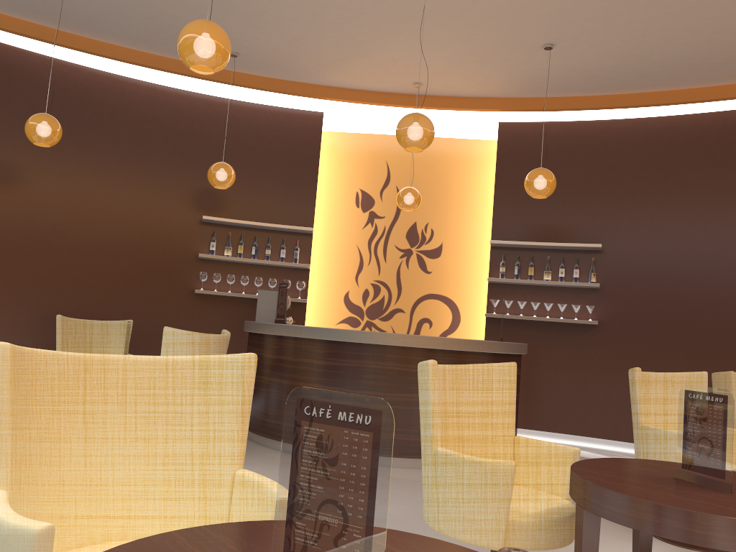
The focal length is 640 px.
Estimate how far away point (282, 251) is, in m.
7.726
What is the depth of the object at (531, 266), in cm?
750.5
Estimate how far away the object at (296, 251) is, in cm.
778.4
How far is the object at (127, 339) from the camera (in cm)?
559.8
